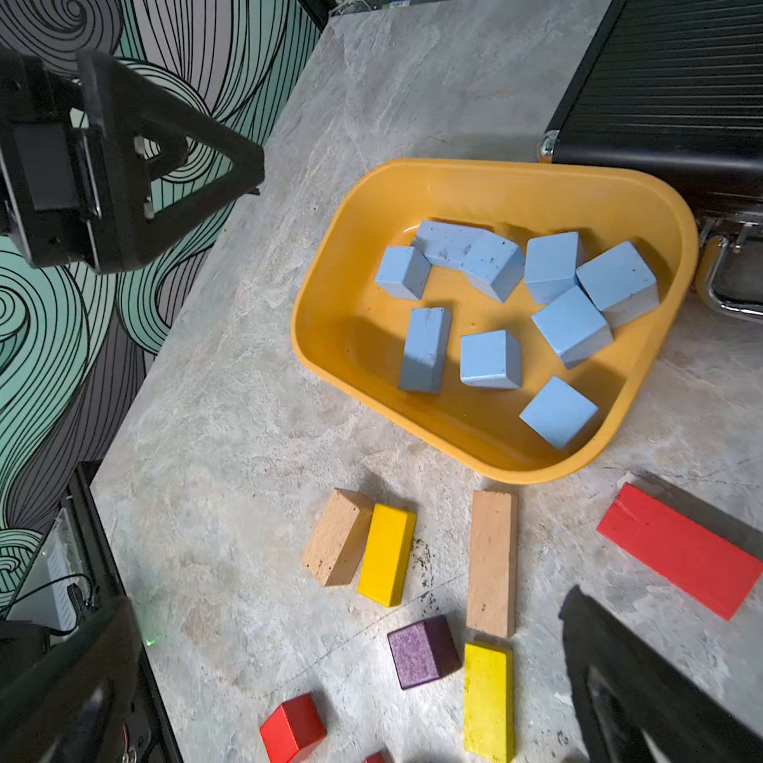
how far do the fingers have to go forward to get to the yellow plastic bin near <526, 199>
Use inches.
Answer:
9.3
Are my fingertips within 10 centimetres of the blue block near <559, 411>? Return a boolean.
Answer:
false
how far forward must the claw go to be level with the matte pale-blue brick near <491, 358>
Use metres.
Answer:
0.184
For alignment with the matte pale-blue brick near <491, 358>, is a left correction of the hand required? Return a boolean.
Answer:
false
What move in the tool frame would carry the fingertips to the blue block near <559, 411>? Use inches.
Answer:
4.7 right / 1.3 down / 5.6 forward
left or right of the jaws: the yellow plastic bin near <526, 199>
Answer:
right
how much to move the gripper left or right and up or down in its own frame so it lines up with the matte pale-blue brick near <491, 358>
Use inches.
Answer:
3.7 right / 0.9 down
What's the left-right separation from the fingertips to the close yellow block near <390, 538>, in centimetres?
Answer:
3.4 right
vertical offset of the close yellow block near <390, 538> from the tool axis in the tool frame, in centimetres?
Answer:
14.0 down
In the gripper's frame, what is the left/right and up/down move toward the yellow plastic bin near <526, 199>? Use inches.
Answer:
4.7 right / 2.3 up
